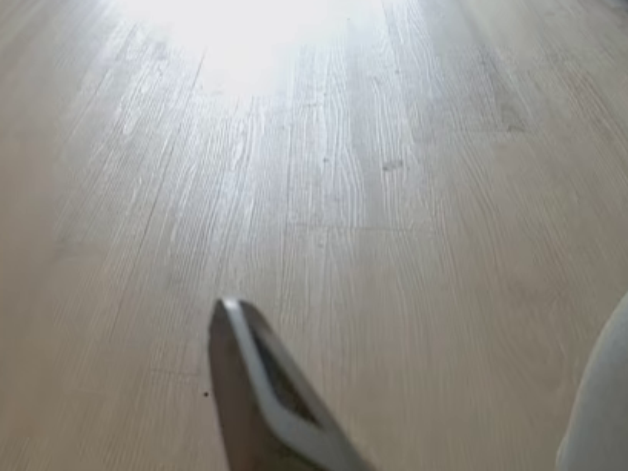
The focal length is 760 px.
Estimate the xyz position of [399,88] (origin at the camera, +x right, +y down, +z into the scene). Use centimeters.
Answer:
(13.6, -25.0, 138.2)

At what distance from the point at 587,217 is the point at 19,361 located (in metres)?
0.72

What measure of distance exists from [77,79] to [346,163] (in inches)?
21.92

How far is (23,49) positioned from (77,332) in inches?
36.05

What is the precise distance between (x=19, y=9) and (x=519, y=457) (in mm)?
1473

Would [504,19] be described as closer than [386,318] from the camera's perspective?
No

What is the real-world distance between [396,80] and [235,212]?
0.49m

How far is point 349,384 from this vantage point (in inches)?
31.51

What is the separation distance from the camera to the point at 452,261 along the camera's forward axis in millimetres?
989

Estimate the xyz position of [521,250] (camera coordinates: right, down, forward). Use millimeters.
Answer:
(229, 16, 1016)

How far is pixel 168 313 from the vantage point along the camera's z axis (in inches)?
33.88

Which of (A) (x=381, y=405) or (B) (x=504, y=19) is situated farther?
(B) (x=504, y=19)

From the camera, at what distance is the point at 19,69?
55.69 inches

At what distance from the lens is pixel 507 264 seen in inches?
39.11

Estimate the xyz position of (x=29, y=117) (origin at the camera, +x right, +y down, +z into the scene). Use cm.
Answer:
(-47.8, -20.6, 124.3)

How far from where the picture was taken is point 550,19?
1.66 metres

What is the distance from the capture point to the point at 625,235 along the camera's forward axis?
1059 millimetres

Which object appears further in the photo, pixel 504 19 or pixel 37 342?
pixel 504 19

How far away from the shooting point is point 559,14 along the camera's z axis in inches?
66.54

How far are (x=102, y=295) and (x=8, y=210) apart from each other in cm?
24.4

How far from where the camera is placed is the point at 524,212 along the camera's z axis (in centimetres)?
108.4
